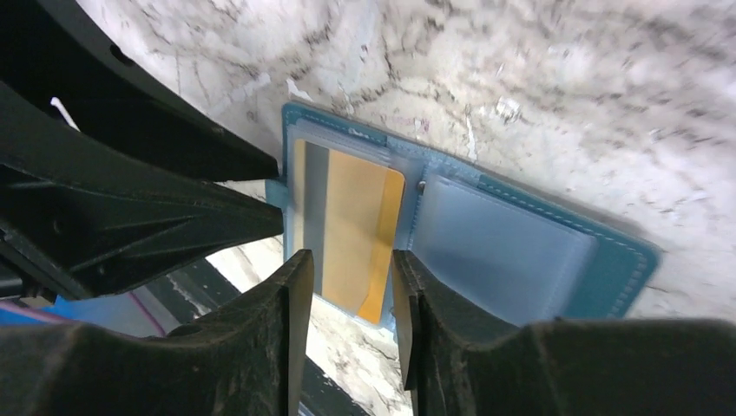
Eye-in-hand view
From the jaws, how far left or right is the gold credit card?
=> Left: 0.4 cm.
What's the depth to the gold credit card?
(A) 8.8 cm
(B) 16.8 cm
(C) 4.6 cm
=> (B)
